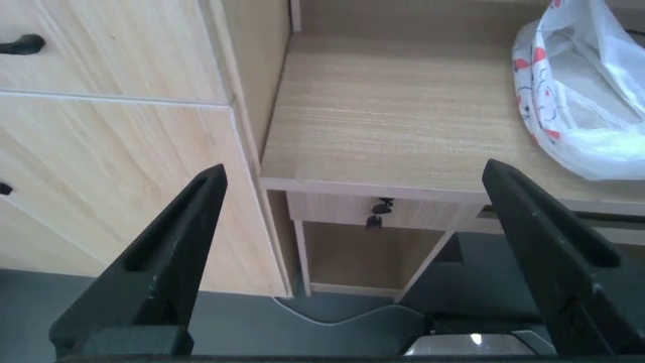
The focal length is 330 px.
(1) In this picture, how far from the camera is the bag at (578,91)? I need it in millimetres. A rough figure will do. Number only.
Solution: 524
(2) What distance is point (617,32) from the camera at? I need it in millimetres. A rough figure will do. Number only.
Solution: 512
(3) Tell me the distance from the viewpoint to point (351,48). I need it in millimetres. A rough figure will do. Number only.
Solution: 580
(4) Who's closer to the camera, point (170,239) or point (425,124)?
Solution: point (170,239)
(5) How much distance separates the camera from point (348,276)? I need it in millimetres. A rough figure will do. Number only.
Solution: 961
